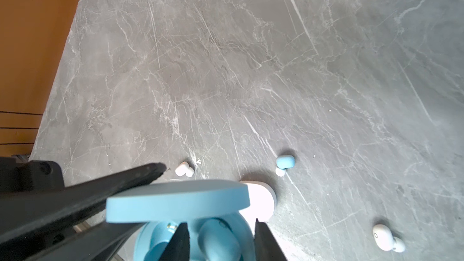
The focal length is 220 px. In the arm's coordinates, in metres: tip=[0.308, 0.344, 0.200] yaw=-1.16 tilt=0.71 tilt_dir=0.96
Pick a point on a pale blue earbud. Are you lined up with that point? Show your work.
Pale blue earbud: pixel (220, 248)
Where the gripper would land if lowered straight down: (227, 231)
Gap right in the image ≈ -0.001 m
Gap up in the image ≈ -0.006 m
Image right, in the arm's axes = (cos(yaw), sin(yaw)) = (cos(-1.16), sin(-1.16)) = (0.399, -0.917)
Image up, in the arm's axes = (-sin(yaw), cos(yaw)) = (0.917, 0.399)
Move = gap right × image right + gap up × image up = -0.001 × (0.399, -0.917) + (-0.006) × (0.917, 0.399) = (-0.006, -0.001) m
Target = tip + move = (0.308, 0.344) + (-0.006, -0.001) = (0.302, 0.343) m
Distance to move = √((-0.006)² + (-0.001)²) = 0.006 m
Lined up (within 0.02 m)? 0.006 < 0.02, so yes
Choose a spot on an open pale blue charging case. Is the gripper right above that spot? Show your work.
Open pale blue charging case: pixel (151, 253)
Where the gripper would land if lowered straight down: (227, 231)
Gap right in the image ≈ -0.040 m
Gap up in the image ≈ -0.015 m
Image right, in the arm's axes = (cos(yaw), sin(yaw)) = (cos(-1.16), sin(-1.16)) = (0.399, -0.917)
Image up, in the arm's axes = (-sin(yaw), cos(yaw)) = (0.917, 0.399)
Move = gap right × image right + gap up × image up = -0.040 × (0.399, -0.917) + (-0.015) × (0.917, 0.399) = (-0.030, 0.031) m
Target = tip + move = (0.308, 0.344) + (-0.030, 0.031) = (0.278, 0.375) m
Distance to move = √((-0.030)² + 0.031²) = 0.043 m
Lined up (within 0.02 m)? 0.043 ≥ 0.02, so no
